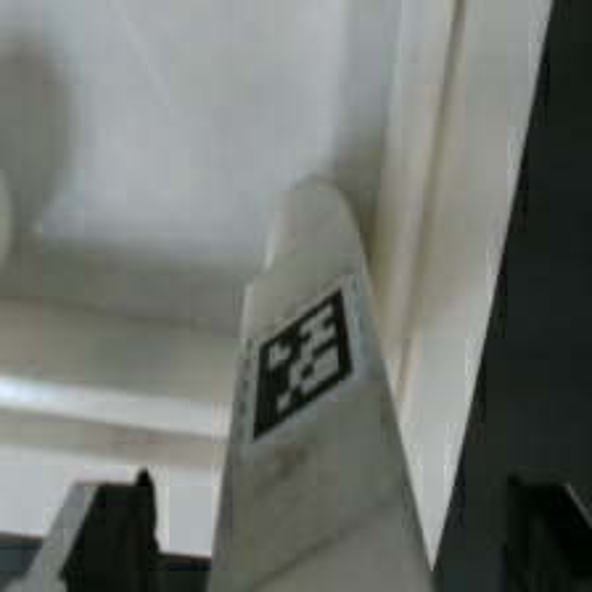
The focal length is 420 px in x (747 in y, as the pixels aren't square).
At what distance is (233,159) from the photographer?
13.4cm

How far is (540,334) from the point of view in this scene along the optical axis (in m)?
0.156

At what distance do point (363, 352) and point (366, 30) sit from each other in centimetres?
7.0

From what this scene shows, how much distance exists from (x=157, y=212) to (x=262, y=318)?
0.189 ft

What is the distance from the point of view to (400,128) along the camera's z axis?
4.64 inches

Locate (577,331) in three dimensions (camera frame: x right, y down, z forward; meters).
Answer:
(0.103, 0.008, 0.156)

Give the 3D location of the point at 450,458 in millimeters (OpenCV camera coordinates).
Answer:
(48, 30, 133)

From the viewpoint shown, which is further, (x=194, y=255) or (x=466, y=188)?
(x=194, y=255)

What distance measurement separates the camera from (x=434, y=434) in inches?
5.14

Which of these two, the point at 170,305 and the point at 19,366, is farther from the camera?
the point at 170,305

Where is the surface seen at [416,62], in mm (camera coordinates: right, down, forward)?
(30, -33, 108)

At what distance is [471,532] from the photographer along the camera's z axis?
0.178m

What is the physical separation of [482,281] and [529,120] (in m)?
0.042

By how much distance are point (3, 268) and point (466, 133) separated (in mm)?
147

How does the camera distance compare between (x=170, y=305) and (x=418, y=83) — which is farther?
(x=170, y=305)

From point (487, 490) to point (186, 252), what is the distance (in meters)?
0.131

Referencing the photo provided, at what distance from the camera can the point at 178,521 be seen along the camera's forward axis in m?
0.134

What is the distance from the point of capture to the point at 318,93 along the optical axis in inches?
5.13

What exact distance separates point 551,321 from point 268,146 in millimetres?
110

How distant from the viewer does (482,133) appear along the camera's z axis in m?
0.108

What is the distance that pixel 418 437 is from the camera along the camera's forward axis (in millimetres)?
131
